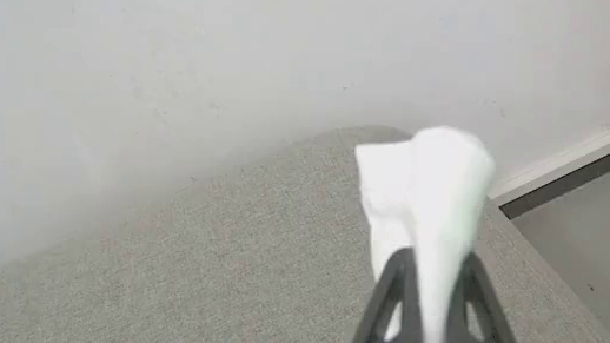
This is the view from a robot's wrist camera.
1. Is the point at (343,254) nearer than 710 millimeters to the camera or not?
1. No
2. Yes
2.
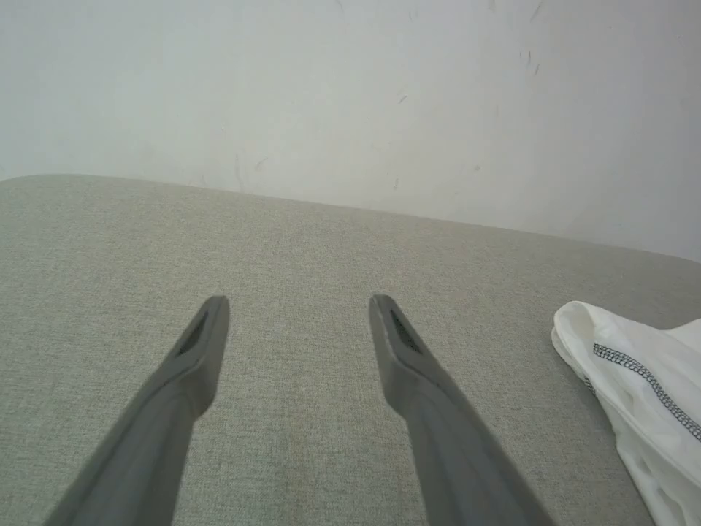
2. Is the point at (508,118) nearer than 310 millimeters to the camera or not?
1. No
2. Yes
1.
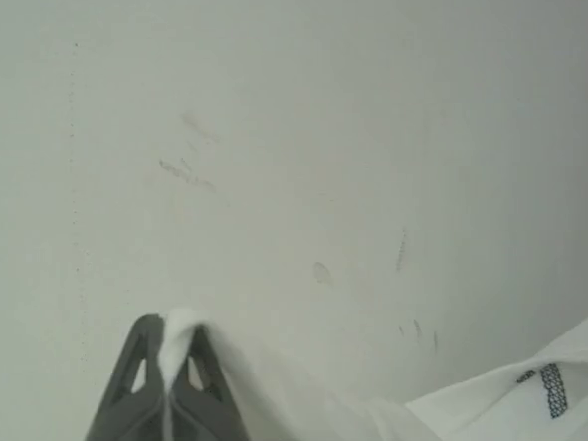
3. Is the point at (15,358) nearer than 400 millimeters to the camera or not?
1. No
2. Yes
2.
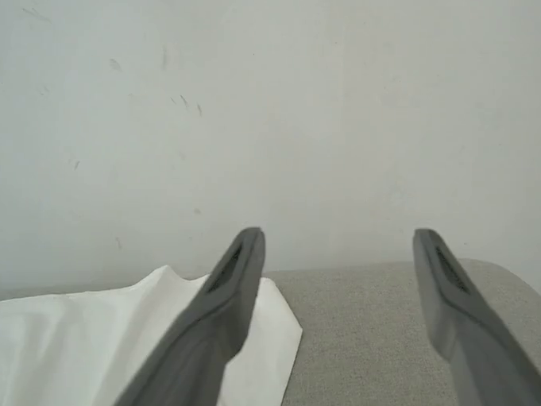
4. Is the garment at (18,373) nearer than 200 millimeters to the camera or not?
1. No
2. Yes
1.
